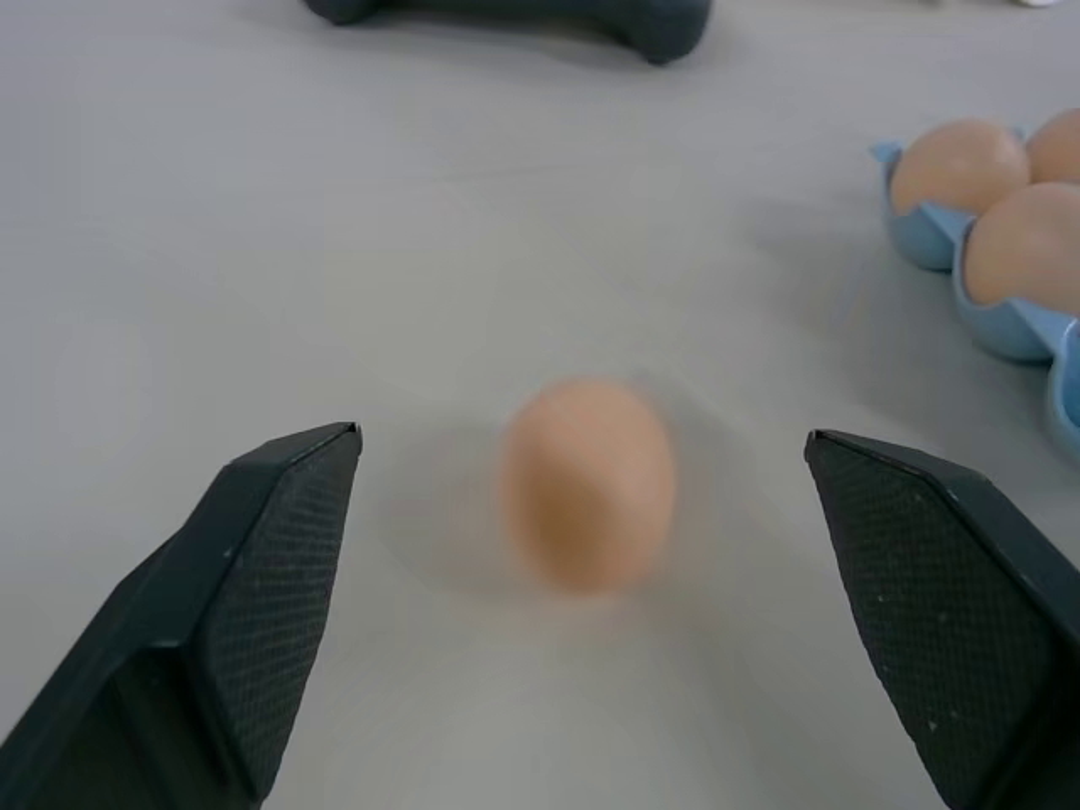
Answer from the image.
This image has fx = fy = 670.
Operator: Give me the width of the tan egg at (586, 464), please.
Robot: approx. 1.5 inches
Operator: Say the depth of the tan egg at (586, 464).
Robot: approx. 5.1 inches
